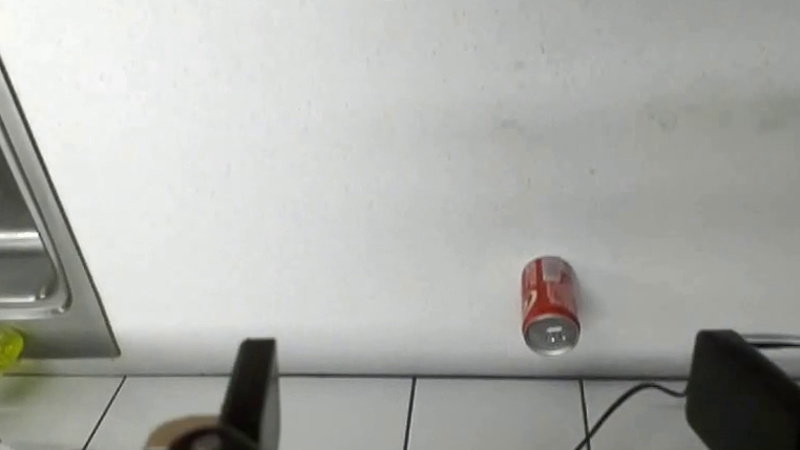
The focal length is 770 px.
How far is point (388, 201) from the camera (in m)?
0.82
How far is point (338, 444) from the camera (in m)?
0.87
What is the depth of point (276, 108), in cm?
77.9
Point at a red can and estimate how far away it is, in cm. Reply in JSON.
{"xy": [550, 303], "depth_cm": 76.5}
